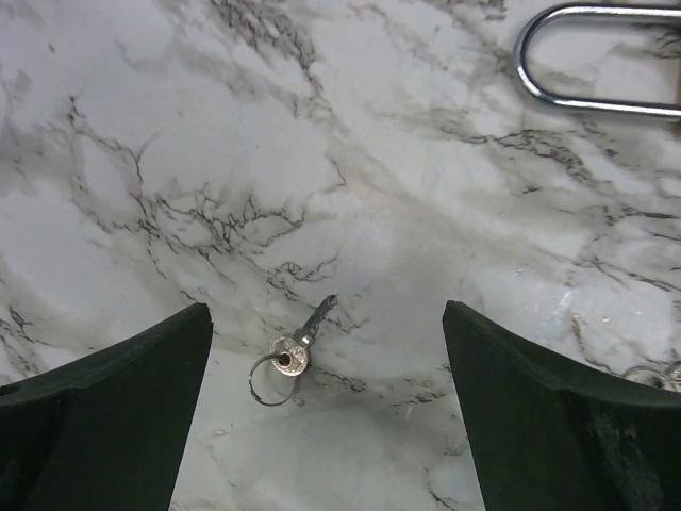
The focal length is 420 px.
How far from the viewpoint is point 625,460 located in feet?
0.185

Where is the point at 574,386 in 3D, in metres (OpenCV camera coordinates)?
(0.040, 0.022, 0.071)

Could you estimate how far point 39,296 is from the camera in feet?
0.732

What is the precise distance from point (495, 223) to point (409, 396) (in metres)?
0.087

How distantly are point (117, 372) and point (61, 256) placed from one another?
17.1 centimetres

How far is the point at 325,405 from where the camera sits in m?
0.195

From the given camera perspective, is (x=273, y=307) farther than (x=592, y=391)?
Yes

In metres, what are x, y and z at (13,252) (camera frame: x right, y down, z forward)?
(-0.182, -0.003, 0.227)

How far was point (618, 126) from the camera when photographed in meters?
0.178

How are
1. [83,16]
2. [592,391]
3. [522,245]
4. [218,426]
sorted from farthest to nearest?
[83,16], [218,426], [522,245], [592,391]

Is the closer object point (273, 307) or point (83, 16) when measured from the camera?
point (273, 307)

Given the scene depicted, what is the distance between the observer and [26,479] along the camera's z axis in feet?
0.205

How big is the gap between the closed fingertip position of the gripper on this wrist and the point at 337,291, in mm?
47

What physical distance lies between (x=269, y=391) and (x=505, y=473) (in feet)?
0.425

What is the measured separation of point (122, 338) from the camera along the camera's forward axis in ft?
0.702

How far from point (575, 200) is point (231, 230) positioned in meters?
0.158

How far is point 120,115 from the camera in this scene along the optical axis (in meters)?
0.219

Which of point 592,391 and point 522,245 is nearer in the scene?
point 592,391

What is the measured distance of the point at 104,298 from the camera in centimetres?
21.6

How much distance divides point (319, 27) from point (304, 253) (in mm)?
111

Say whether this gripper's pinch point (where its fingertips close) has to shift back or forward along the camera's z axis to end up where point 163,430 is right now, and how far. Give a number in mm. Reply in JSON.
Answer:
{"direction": "back", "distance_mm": 42}

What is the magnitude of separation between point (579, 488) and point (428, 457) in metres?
0.129

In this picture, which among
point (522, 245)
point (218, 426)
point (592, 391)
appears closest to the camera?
point (592, 391)

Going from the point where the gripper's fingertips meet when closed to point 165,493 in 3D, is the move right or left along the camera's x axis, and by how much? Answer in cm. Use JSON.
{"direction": "left", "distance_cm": 4.0}

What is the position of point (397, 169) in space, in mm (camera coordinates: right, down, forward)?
(25, -41, 193)

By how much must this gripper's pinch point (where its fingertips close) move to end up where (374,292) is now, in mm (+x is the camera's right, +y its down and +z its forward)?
(20, -4, 44)

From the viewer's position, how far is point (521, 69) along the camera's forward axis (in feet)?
0.589
